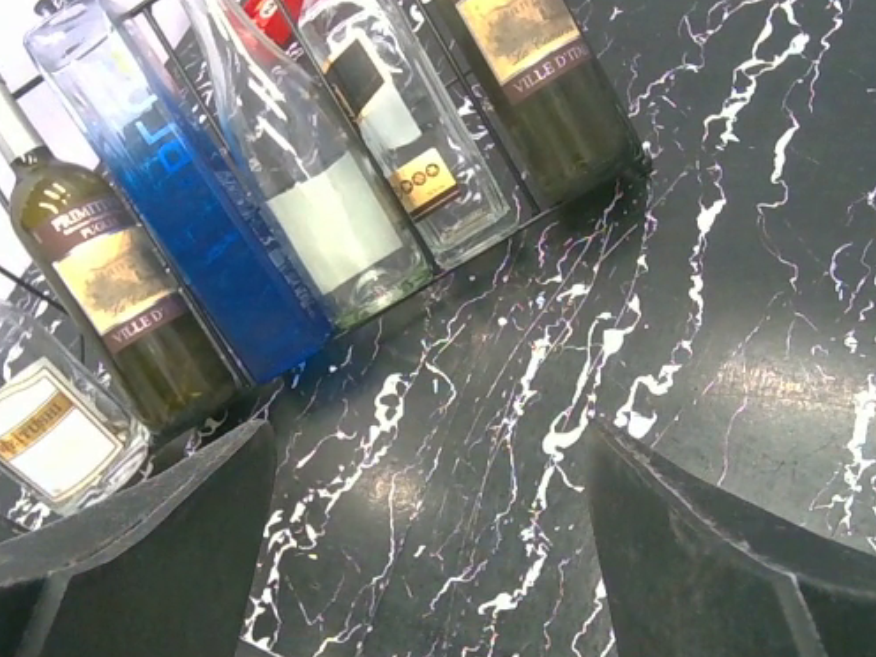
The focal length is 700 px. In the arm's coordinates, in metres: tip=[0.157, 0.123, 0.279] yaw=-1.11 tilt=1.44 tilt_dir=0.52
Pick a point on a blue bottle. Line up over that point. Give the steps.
Blue bottle: pixel (92, 57)
Going straight down, the gripper lands at: (638, 638)
Gap right in the picture ≈ -0.257 m
Gap up in the picture ≈ 0.331 m
Picture right, in the arm's axes = (cos(yaw), sin(yaw)) = (cos(-1.11), sin(-1.11)) = (0.445, -0.896)
Picture up, in the arm's axes = (-sin(yaw), cos(yaw)) = (0.896, 0.445)
Move = gap right × picture right + gap up × picture up = -0.257 × (0.445, -0.896) + 0.331 × (0.896, 0.445) = (0.182, 0.378) m
Goal = tip + move = (0.157, 0.123) + (0.182, 0.378) = (0.339, 0.501) m
Length of the move = √(0.182² + 0.378²) = 0.420 m
Lined up already (within 0.02 m)? 0.420 ≥ 0.02, so no
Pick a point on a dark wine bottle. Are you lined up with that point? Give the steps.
Dark wine bottle: pixel (73, 225)
Going straight down, the gripper lands at: (638, 638)
Gap right in the picture ≈ -0.314 m
Gap up in the picture ≈ 0.258 m
Picture right, in the arm's axes = (cos(yaw), sin(yaw)) = (cos(-1.11), sin(-1.11)) = (0.445, -0.896)
Picture up, in the arm's axes = (-sin(yaw), cos(yaw)) = (0.896, 0.445)
Move = gap right × picture right + gap up × picture up = -0.314 × (0.445, -0.896) + 0.258 × (0.896, 0.445) = (0.091, 0.396) m
Goal = tip + move = (0.157, 0.123) + (0.091, 0.396) = (0.248, 0.519) m
Length of the move = √(0.091² + 0.396²) = 0.406 m
Lined up (within 0.02 m)? 0.406 ≥ 0.02, so no
